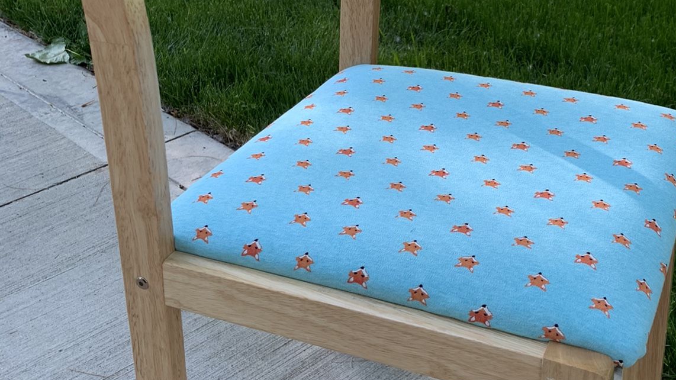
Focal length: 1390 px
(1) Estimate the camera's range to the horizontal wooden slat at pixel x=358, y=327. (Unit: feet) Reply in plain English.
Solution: Looks like 3.8 feet.
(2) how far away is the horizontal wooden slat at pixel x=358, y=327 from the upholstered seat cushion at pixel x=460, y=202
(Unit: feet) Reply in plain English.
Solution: About 0.5 feet.
